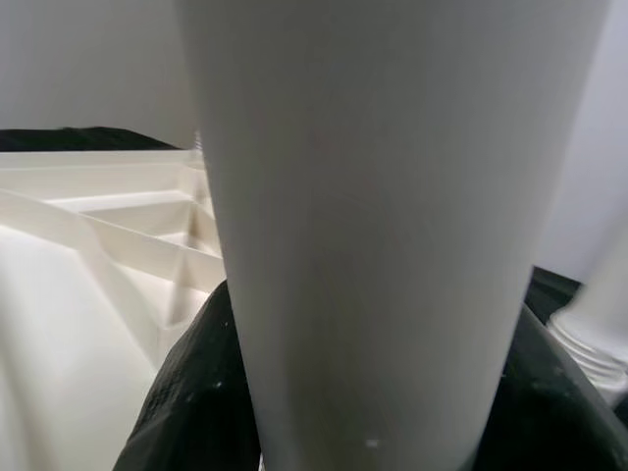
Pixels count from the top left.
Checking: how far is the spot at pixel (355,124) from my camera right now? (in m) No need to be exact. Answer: Approximately 0.04 m.
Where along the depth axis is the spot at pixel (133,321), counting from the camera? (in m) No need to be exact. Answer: It's about 0.22 m away.
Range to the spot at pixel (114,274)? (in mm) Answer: Maybe 258 mm.
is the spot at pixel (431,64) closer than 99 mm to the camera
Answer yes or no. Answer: Yes
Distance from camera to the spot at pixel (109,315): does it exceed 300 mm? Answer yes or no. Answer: No
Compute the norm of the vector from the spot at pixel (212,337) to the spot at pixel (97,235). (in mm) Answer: Straight line: 273 mm.
